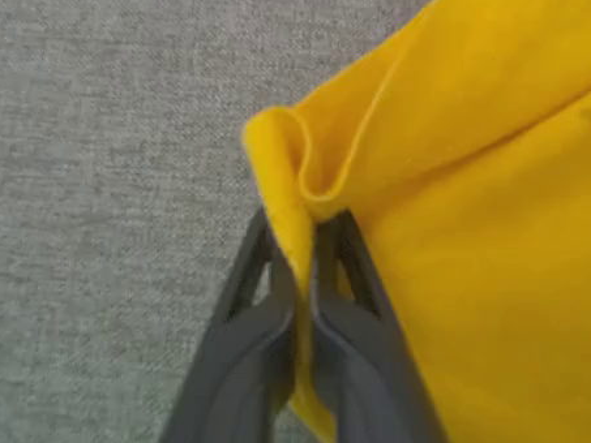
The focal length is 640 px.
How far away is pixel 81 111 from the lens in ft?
0.43

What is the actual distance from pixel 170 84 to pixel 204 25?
1.5cm

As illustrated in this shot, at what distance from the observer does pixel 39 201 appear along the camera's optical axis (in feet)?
0.41

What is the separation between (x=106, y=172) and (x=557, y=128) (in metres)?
0.09

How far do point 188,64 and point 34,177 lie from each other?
0.121 feet

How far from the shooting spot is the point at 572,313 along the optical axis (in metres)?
0.11

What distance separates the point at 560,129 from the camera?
0.382 feet

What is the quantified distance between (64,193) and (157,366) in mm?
37

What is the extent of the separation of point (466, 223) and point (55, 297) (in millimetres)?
74

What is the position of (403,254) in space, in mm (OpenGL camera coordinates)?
(19, -6, -112)

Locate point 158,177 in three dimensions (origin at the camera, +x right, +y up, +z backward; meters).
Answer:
(-0.026, 0.008, -0.125)

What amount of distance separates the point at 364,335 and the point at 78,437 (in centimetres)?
6.2

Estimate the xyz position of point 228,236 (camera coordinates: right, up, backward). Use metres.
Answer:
(-0.012, -0.003, -0.120)

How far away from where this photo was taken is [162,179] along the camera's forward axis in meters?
0.12

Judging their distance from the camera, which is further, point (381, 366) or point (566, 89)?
point (566, 89)

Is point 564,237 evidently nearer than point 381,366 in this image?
No

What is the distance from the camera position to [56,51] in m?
0.14

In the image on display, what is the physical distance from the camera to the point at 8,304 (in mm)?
120

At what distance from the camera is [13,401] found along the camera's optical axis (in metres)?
0.12

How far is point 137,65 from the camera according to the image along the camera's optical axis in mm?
132
